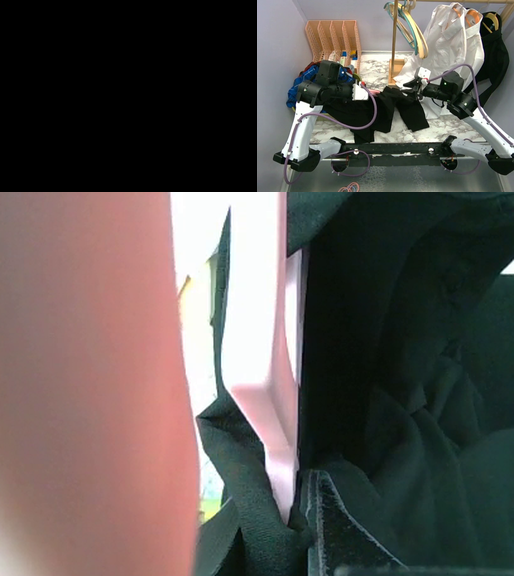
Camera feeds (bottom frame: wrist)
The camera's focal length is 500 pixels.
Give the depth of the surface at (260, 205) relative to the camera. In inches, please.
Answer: 3.2 in
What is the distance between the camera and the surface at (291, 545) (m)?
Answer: 0.087 m
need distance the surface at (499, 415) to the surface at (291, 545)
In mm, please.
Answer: 336 mm
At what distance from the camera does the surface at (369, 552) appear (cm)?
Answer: 8.1 cm
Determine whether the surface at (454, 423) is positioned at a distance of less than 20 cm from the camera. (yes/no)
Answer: no
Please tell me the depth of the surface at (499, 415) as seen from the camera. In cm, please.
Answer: 36.8 cm
